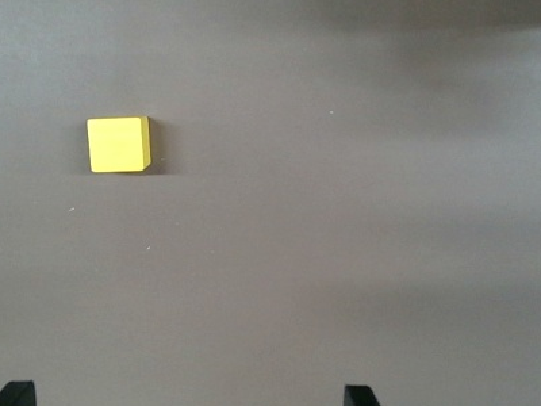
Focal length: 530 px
1. How far is point x=480, y=228 from me, looking through this camera (cm)?
55.0 centimeters or so.
2. Depth of the block @ x=118, y=144 from the viewer (cm)?
47.2 centimeters.
3. What's the camera depth reading for point x=6, y=244 (cm)?
Point x=6, y=244 sits about 53.5 centimeters away.
